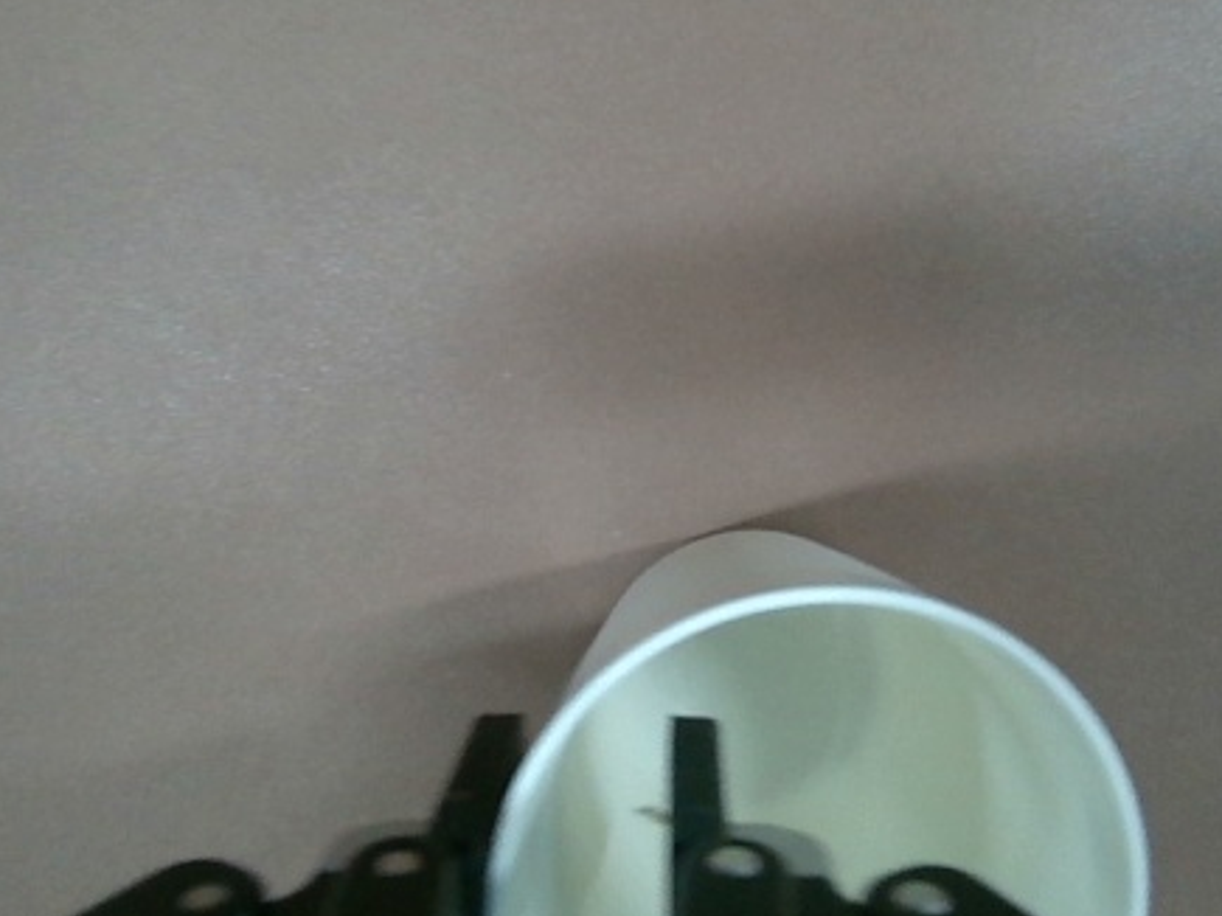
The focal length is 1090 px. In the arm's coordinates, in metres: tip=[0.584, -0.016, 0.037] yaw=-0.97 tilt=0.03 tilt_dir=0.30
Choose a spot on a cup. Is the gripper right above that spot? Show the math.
Cup: at (897, 731)
Spot straight below the gripper: (603, 732)
Gap right in the picture ≈ 0.053 m
Gap up in the picture ≈ 0.001 m
Picture right, in the arm's axes = (cos(yaw), sin(yaw)) = (cos(-0.97), sin(-0.97)) = (0.565, -0.825)
Picture up, in the arm's axes = (-sin(yaw), cos(yaw)) = (0.825, 0.565)
Move = gap right * picture right + gap up * picture up = 0.053 * (0.565, -0.825) + 0.001 * (0.825, 0.565) = (0.031, -0.043) m
Target = tip + move = (0.584, -0.016) + (0.031, -0.043) = (0.615, -0.059) m
Length of the move = sqrt(0.031^2 + (-0.043)^2) = 0.053 m
Lined up (within 0.02 m)? 0.053 >= 0.02, so no
